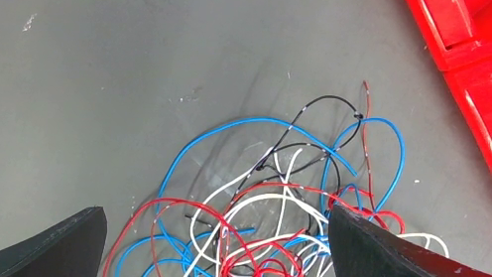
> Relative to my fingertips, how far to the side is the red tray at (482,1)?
Looks like 0.204 meters to the right.
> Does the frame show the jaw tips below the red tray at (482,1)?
Yes.
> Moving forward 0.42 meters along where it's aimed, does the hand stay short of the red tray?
no
